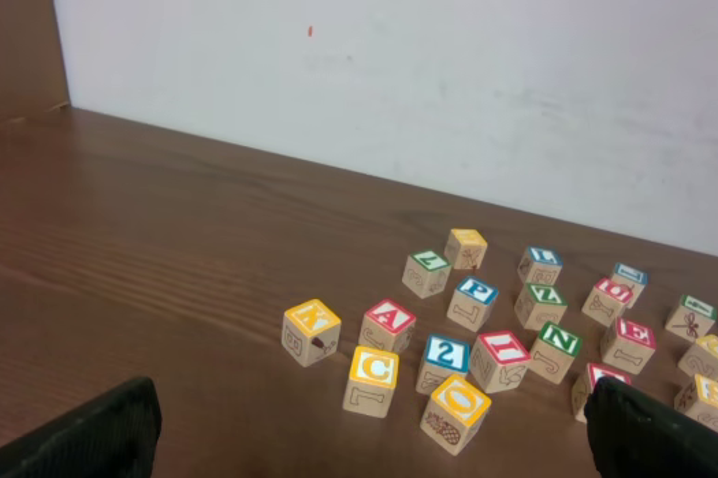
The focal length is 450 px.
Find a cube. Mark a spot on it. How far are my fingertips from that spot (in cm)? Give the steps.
Where the fingertips would meet: at (365, 403), depth ≈ 9.5 cm
Cube: at (458, 403), depth ≈ 27.1 cm
Forward = object depth - fingertip depth = 27.1 - 9.5 = 17.6 cm
Right of the fingertips ≈ 5.5 cm
Down from the fingertips ≈ 6.3 cm
Straight-line distance = √(forward² + right² + down²) = √(17.6² + 5.5² + 6.3²) = 19.5 cm
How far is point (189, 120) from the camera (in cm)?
63.3
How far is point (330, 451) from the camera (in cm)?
26.2
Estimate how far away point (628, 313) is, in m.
0.442
